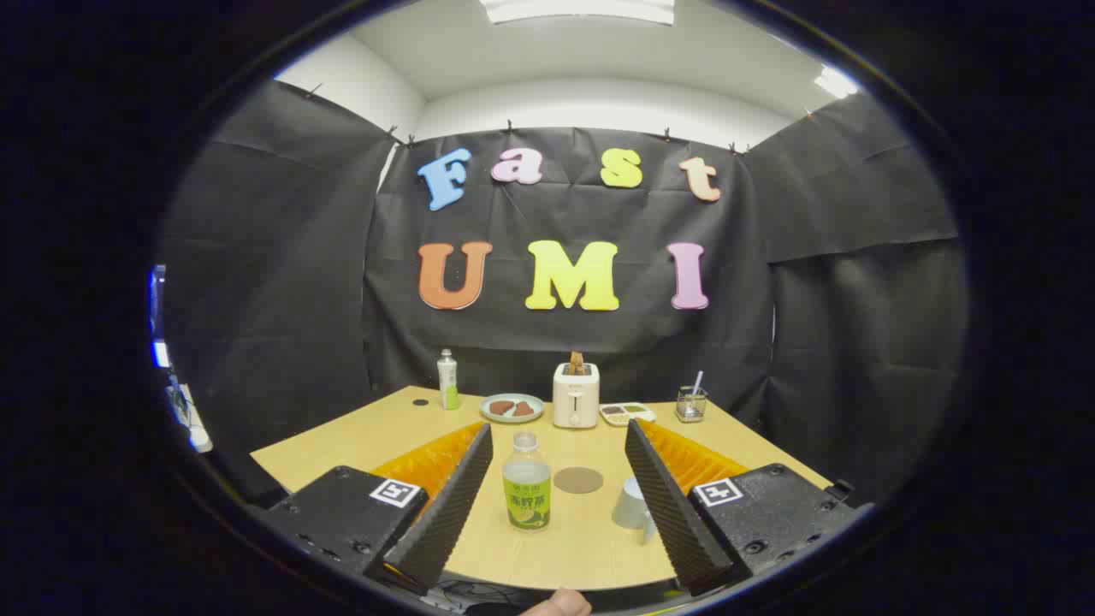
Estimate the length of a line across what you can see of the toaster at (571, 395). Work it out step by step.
Actual size ~ 12.1 cm
Opposite edges: (553, 395), (598, 395)
Size in pixels = 598 - 553 = 45 px
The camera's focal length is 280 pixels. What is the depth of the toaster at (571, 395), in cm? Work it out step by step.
Depth = focal length * actual size / size in pixels = 280 * 12.1 / 45 = 75.3 cm
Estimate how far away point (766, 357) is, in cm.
92.1
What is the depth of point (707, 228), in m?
0.978
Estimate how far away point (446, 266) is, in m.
1.039
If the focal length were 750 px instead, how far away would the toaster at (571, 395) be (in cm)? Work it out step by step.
Depth = focal length * actual size / size in pixels = 750 * 12.1 / 45 = 201.7 cm
